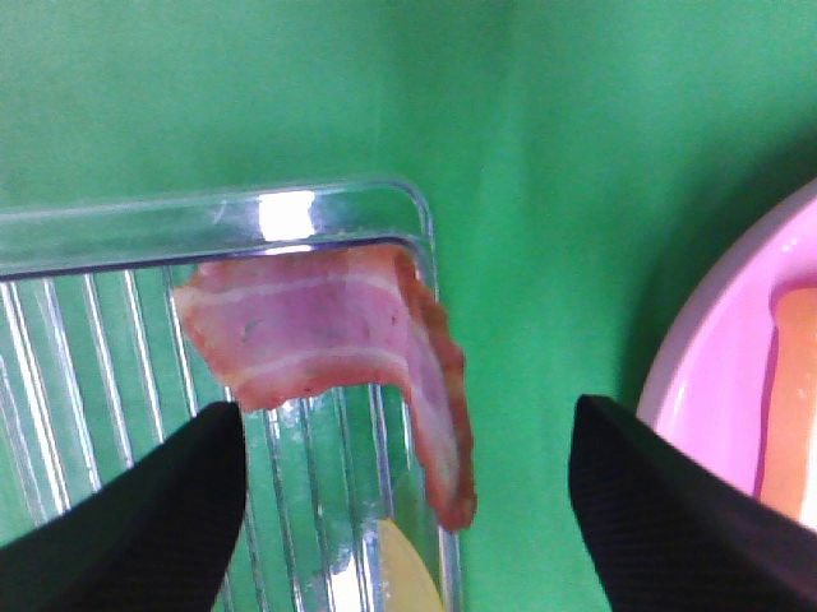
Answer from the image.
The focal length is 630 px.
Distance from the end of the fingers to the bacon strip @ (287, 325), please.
Distance is 7.0 cm.

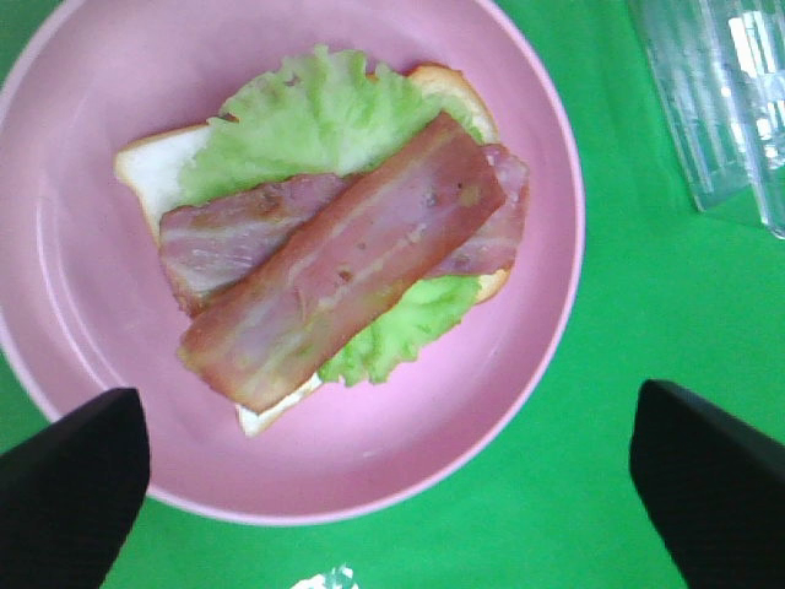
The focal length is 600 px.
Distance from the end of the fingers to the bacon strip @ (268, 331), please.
Distance is 9.6 cm.

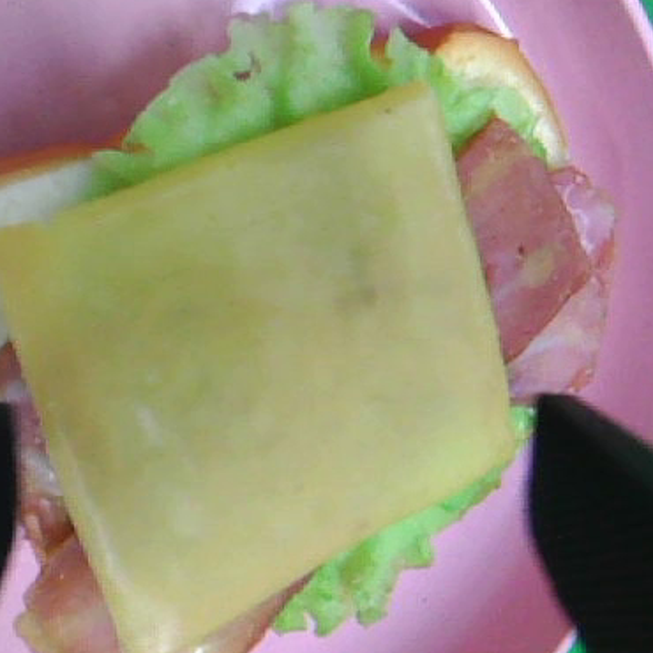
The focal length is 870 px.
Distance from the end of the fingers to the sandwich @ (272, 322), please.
Distance is 3.0 cm.

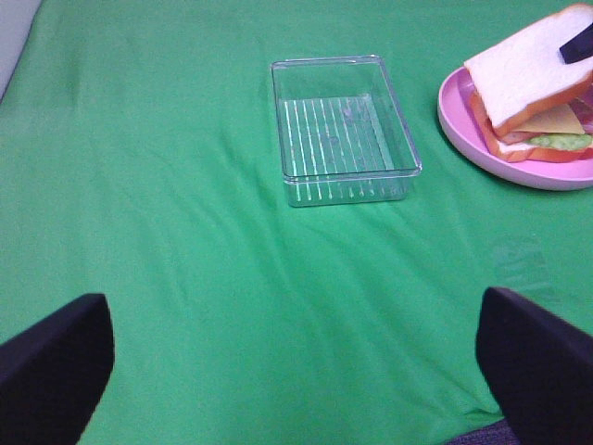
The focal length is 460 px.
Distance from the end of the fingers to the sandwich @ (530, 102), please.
Distance is 43.0 cm.

